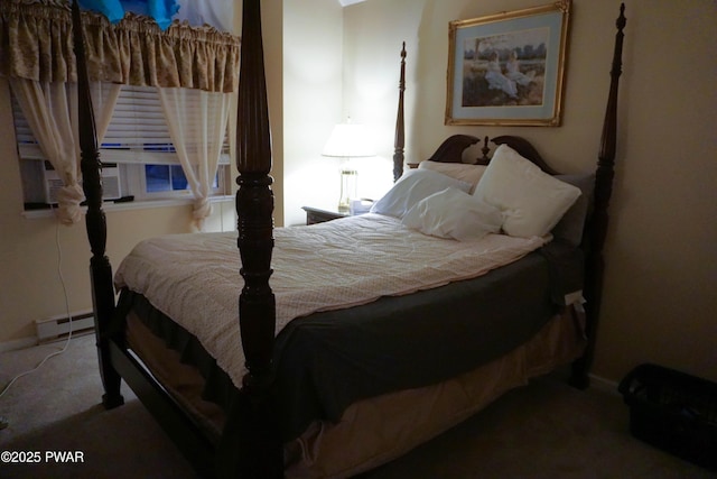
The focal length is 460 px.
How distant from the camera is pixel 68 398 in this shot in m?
2.39

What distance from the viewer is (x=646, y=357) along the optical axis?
2453mm

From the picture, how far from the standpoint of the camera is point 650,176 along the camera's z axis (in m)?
2.34

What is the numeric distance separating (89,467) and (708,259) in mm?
2903

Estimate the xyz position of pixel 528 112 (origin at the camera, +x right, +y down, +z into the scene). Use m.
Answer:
(1.02, -0.76, 2.79)

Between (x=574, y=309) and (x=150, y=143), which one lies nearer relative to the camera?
(x=574, y=309)

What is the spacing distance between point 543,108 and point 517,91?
21 centimetres

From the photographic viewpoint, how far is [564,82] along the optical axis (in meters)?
2.61

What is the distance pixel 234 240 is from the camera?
230cm

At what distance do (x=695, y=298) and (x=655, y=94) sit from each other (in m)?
1.02

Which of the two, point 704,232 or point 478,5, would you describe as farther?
point 478,5

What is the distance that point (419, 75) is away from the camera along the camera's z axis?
3.37m

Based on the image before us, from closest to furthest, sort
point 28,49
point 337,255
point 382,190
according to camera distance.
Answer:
1. point 337,255
2. point 28,49
3. point 382,190

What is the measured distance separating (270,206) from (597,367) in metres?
2.32

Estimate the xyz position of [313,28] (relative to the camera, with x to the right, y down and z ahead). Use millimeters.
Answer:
(-367, -1702, 3744)

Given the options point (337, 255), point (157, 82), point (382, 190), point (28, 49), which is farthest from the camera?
point (382, 190)

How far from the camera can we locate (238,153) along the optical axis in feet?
3.64

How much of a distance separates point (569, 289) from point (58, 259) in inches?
122

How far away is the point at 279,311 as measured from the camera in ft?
4.63

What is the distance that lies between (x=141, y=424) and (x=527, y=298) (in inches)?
74.4

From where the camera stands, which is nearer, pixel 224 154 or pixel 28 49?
pixel 28 49

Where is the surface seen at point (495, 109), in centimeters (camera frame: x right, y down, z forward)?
(87, -83, 295)

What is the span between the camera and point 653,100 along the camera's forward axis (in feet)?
7.53
